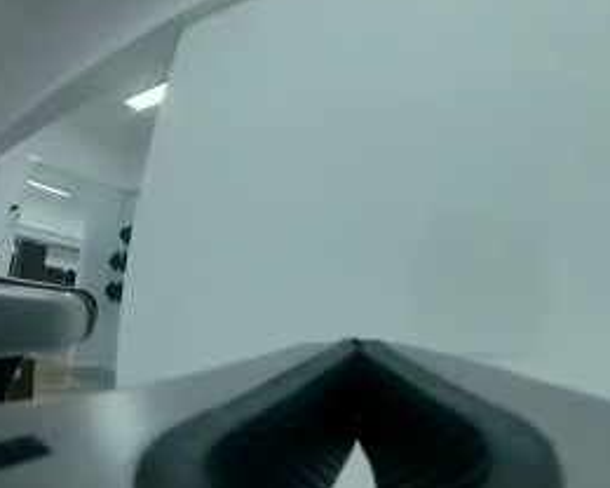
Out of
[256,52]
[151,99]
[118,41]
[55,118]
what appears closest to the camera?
[256,52]

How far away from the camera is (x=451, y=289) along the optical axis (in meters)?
0.588

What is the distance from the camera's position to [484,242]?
0.565m

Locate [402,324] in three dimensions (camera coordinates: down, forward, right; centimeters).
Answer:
(15.0, 62.9, 17.1)

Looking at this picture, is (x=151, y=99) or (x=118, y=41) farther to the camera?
(x=151, y=99)

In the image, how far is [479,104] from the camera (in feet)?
1.933

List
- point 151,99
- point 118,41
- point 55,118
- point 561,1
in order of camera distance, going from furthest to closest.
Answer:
1. point 151,99
2. point 55,118
3. point 118,41
4. point 561,1

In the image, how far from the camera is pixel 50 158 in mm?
3668

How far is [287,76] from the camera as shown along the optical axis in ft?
2.831

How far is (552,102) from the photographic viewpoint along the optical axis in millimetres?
513

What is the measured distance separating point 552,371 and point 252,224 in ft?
2.221

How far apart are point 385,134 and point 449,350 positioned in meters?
0.436

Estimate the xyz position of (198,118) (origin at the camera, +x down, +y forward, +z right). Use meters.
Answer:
(-0.369, 1.026, -0.334)

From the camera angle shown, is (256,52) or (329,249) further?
(256,52)

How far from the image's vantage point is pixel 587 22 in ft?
1.553

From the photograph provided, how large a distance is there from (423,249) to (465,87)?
33.9 centimetres

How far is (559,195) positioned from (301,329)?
55.3 centimetres

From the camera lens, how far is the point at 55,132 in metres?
3.583

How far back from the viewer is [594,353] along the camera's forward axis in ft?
1.478

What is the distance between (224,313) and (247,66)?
2.234 feet

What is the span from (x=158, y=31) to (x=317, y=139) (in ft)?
3.323

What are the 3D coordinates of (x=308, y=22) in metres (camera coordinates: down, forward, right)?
(-0.611, 0.860, -0.008)

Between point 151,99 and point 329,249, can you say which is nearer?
point 329,249
